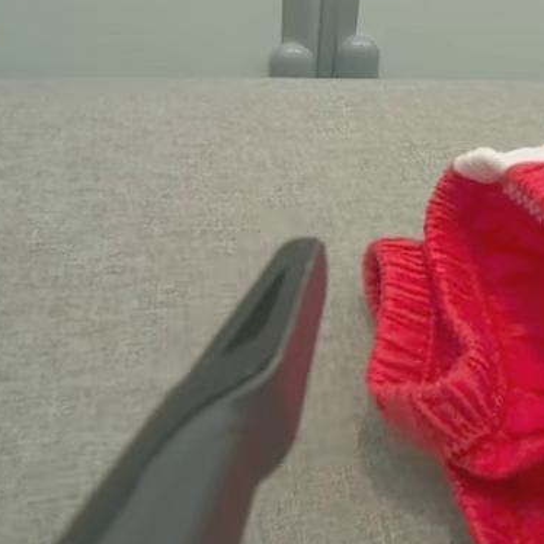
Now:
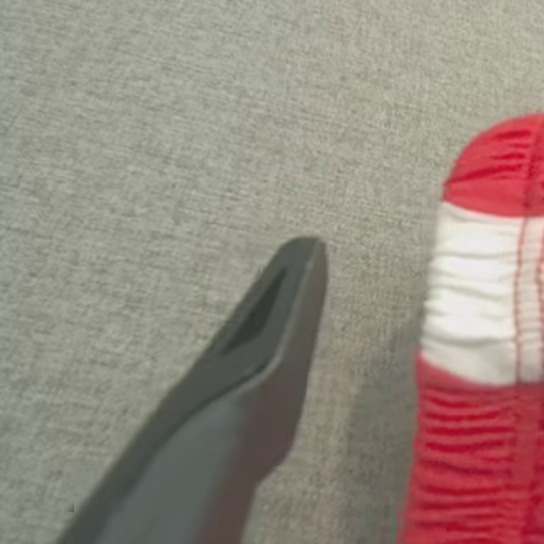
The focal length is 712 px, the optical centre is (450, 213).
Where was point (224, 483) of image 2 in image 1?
on the gripper
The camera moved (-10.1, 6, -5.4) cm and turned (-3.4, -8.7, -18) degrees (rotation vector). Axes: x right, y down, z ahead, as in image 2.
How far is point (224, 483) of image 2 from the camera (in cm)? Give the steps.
Match in image 1: it moves with the camera, so can't triangulate
Estimated depth ≈ 7.0 cm
